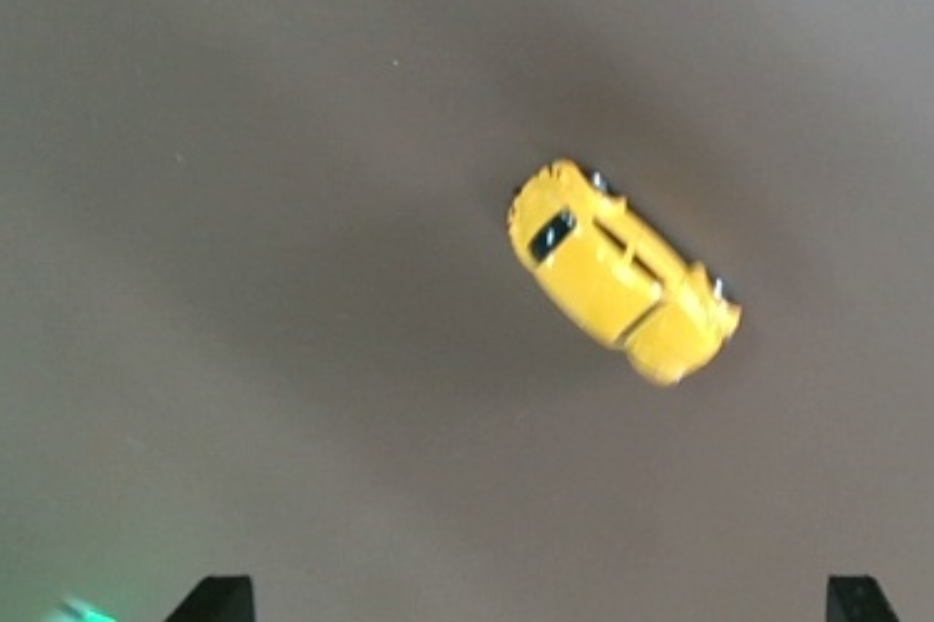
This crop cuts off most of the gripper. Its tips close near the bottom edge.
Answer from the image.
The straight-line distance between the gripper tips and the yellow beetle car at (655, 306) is 23 cm.
